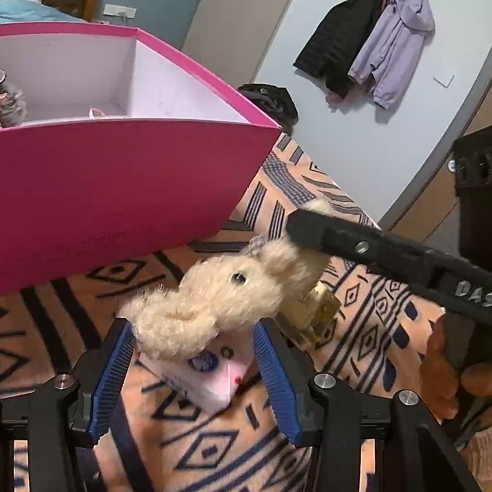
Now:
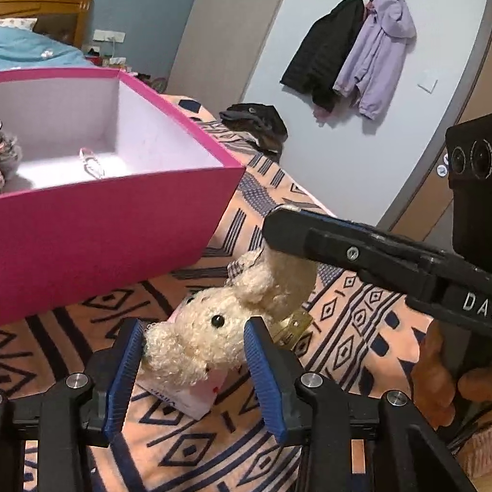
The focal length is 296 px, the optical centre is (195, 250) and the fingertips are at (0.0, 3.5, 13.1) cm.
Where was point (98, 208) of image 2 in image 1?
[112, 157]
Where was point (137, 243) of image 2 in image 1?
[154, 206]
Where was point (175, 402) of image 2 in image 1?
[190, 393]
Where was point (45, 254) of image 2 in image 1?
[46, 212]
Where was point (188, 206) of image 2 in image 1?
[211, 167]
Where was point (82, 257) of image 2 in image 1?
[90, 218]
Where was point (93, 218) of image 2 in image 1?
[105, 169]
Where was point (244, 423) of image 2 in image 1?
[268, 419]
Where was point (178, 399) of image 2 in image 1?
[194, 390]
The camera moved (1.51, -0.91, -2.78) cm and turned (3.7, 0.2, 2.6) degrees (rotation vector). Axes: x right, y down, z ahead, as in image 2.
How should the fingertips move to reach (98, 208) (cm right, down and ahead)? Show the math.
In image 1: (112, 157)
Lens distortion: too large to triangulate
Estimated depth ≈ 15.2 cm
Right of the camera ≈ -5.2 cm
Down from the camera ≈ -2.2 cm
Offset = (right, down, depth) - fingertips = (-5.2, -2.2, 15.2) - (0.0, 3.5, 13.1) = (-5.2, -5.7, 2.1) cm
If I closed now, would that point be between the fingertips? no
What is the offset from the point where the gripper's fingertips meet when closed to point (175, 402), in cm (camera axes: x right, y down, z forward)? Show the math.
In image 1: (190, 393)
Lens distortion: too large to triangulate
Estimated depth ≈ 16.4 cm
Right of the camera ≈ -1.2 cm
Down from the camera ≈ 9.3 cm
Offset = (right, down, depth) - fingertips = (-1.2, 9.3, 16.4) - (0.0, 3.5, 13.1) = (-1.2, 5.8, 3.3) cm
If I closed now, would that point be between the fingertips? no
